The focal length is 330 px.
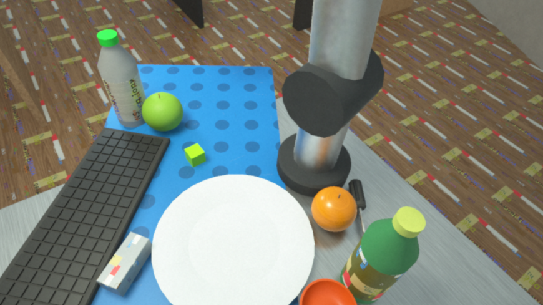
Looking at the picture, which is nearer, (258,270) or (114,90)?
(258,270)

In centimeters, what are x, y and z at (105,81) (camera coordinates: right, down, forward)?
(-28.7, -12.3, 57.6)

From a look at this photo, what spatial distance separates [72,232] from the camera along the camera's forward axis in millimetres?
491

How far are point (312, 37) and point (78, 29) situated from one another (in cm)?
252.6

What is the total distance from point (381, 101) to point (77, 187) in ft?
6.134

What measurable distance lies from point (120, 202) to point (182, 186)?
10.1 centimetres

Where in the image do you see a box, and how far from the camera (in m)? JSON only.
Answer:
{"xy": [125, 264], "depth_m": 0.450}

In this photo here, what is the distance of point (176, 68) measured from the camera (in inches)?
30.99

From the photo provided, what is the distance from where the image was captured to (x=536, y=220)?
1.588m

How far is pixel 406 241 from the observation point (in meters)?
0.356

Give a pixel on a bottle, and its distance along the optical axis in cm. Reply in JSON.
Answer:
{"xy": [383, 255], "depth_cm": 37.0}

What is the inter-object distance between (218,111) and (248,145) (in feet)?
0.370

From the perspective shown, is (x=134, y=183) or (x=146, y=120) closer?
(x=134, y=183)

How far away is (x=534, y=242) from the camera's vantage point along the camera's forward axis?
1511mm

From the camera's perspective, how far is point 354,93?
0.428 m

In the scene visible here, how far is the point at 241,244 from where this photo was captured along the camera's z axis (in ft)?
1.677

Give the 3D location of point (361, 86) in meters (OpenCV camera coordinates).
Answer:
(0.118, -0.087, 0.436)

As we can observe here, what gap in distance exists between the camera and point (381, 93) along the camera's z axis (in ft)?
6.985

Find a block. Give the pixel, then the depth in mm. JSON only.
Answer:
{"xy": [195, 154], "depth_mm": 589}

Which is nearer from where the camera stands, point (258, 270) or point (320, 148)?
point (258, 270)
